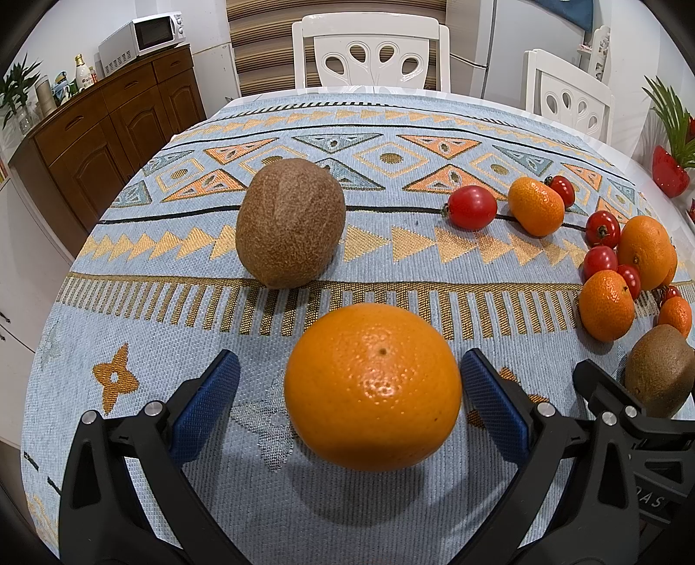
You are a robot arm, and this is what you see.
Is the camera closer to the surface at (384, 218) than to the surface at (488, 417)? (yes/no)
No
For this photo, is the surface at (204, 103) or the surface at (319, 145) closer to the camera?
The surface at (319, 145)
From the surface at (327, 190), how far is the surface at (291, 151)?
About 13.4 centimetres
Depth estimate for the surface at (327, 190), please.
About 11.0 centimetres
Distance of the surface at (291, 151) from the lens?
About 21.4 centimetres
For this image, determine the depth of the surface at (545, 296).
About 12.5 centimetres
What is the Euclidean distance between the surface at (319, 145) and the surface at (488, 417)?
About 23.3 centimetres
